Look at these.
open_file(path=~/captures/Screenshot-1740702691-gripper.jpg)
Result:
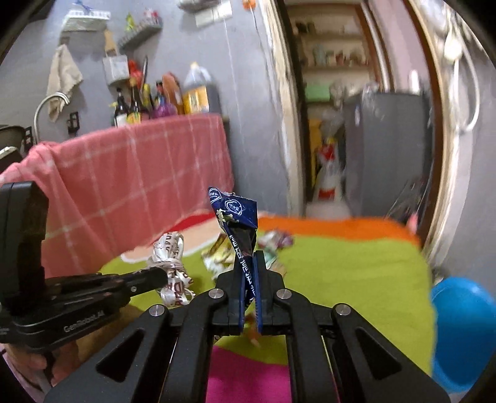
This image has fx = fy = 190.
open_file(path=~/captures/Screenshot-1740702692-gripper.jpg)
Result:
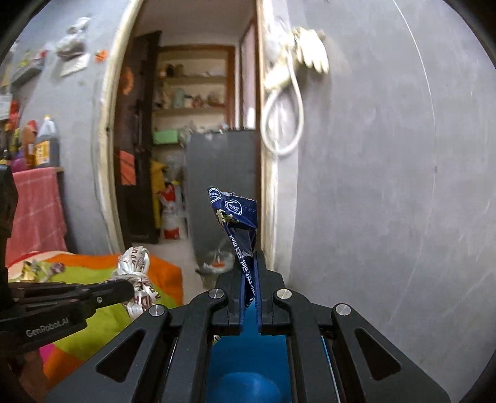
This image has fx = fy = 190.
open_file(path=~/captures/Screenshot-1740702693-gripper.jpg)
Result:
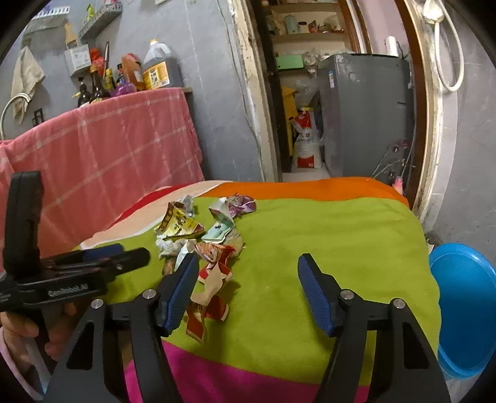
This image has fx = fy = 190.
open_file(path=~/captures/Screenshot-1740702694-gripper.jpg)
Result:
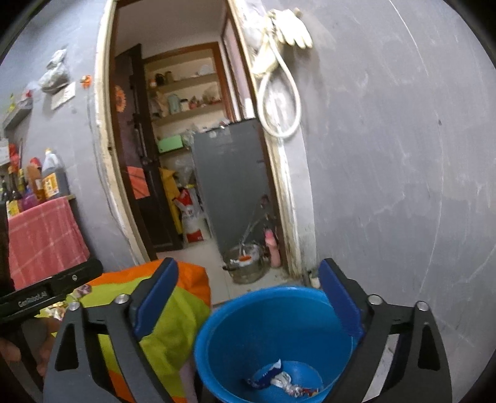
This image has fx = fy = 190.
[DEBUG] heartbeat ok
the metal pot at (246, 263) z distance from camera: 97.9 centimetres
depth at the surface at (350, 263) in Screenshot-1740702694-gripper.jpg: 63.2 centimetres
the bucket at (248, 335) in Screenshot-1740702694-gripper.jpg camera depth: 35.0 centimetres
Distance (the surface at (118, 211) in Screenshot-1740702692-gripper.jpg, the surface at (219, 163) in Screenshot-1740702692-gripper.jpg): 62.7 centimetres
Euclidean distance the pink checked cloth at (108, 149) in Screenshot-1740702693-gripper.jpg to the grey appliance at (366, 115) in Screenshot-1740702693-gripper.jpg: 107.6 centimetres
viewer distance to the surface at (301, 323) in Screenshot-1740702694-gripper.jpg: 34.8 centimetres
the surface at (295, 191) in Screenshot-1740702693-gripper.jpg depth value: 27.2 centimetres
